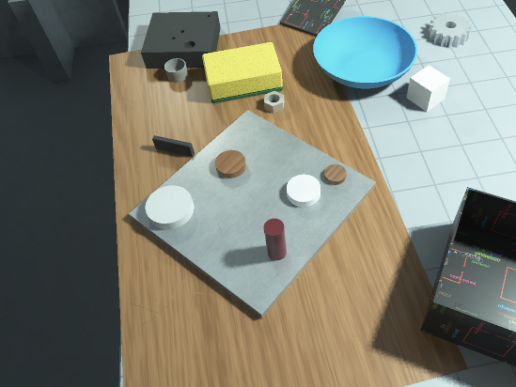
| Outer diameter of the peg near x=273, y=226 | 2.1 cm |
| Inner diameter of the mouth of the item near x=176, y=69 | 2.8 cm |
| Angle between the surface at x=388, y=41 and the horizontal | 42 degrees |
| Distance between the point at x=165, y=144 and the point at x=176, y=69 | 15.9 cm |
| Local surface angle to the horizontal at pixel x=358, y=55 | 0 degrees |
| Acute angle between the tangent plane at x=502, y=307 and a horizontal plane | 0 degrees |
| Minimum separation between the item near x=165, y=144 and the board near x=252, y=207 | 0.8 cm |
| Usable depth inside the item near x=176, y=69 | 1.6 cm |
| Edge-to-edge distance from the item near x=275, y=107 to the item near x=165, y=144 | 11.6 cm |
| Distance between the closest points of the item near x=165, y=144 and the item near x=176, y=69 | 12.0 cm |
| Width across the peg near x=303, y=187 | 3.9 cm |
